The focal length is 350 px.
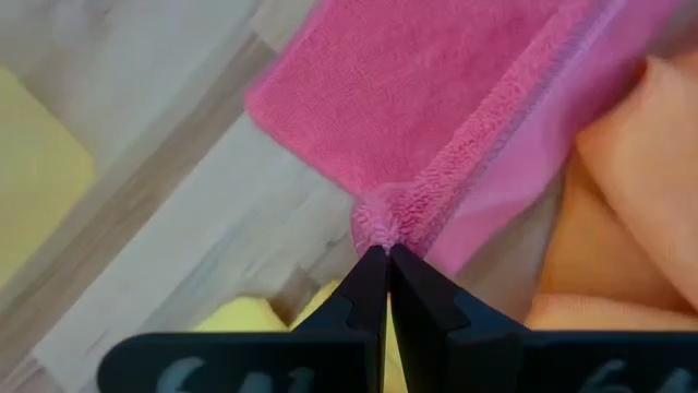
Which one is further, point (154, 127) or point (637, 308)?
point (154, 127)

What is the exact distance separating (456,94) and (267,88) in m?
0.11

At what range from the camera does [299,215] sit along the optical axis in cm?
21.8

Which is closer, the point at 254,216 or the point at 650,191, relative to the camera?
the point at 650,191

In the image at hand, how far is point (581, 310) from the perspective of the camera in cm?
18.2

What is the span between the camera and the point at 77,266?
0.788 feet

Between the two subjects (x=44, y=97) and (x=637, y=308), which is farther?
(x=44, y=97)

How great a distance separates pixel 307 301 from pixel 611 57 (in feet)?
0.73

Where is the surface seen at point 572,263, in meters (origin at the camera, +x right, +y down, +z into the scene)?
(0.124, 0.036, 0.197)

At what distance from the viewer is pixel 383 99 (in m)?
0.21

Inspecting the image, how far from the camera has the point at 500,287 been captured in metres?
0.21

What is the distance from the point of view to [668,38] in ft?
0.61

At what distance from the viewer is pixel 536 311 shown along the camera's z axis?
0.19 meters

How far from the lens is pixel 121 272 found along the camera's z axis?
236 mm

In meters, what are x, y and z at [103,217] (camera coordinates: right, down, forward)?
(-0.168, 0.012, 0.236)

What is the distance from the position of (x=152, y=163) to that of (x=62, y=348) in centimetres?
14.8

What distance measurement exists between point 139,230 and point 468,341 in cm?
24.1
